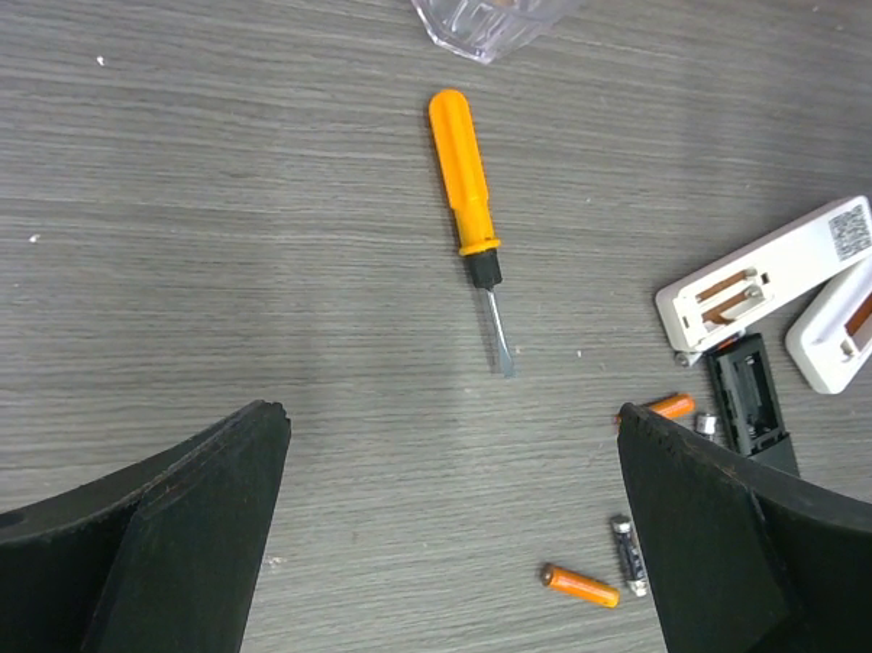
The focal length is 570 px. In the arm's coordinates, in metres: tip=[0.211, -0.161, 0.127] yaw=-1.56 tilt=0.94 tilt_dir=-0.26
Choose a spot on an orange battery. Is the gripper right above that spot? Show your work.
Orange battery: pixel (555, 578)
Going straight down, the gripper lands at: (367, 394)
Offset right in the image ≈ 0.092 m
Offset up in the image ≈ -0.092 m
Image right, in the arm's axes = (cos(yaw), sin(yaw)) = (cos(-1.56), sin(-1.56)) = (0.011, -1.000)
Image up, in the arm's axes = (-sin(yaw), cos(yaw)) = (1.000, 0.011)
Move = offset right × image right + offset up × image up = 0.092 × (0.011, -1.000) + (-0.092) × (1.000, 0.011) = (-0.091, -0.093) m
Target = tip + move = (0.211, -0.161) + (-0.091, -0.093) = (0.120, -0.254) m
Distance to move = √((-0.091)² + (-0.093)²) = 0.130 m
Lined up (within 0.02 m)? 0.130 ≥ 0.02, so no
